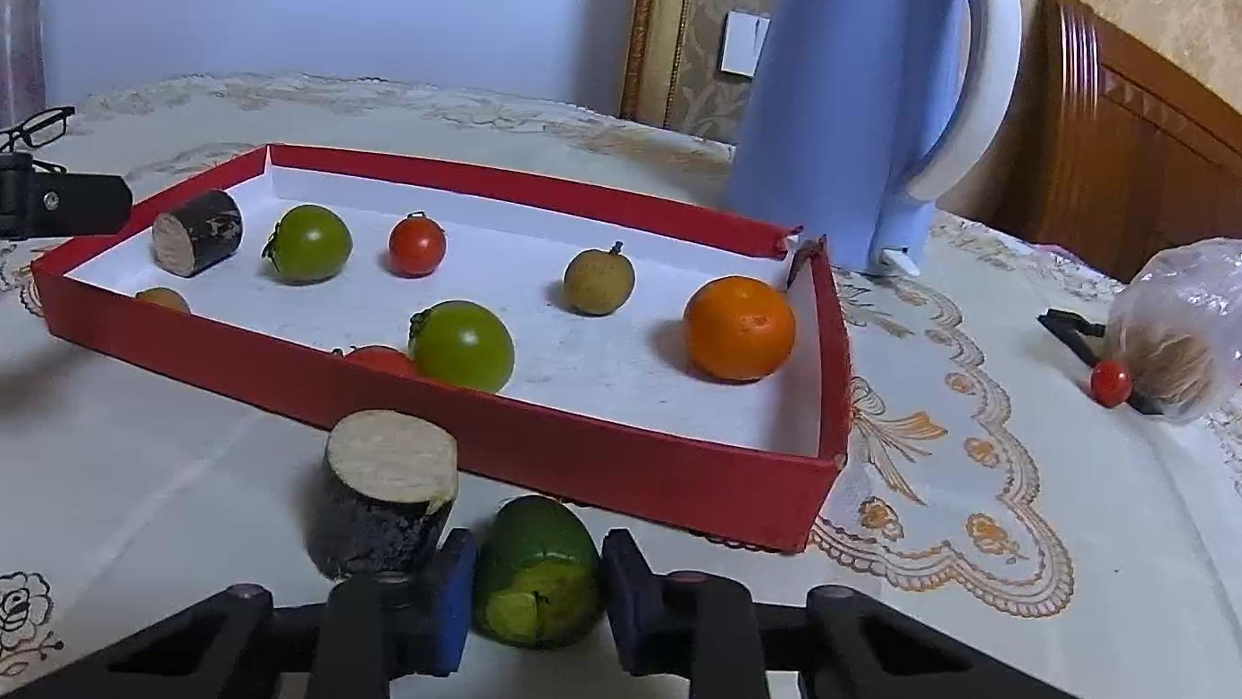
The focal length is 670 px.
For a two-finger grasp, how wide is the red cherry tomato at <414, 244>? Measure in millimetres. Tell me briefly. Something like 27 mm.
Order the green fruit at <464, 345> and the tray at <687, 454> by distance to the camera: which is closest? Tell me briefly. The tray, it seems.
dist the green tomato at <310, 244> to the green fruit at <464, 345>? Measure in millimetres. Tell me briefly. Approximately 112 mm.
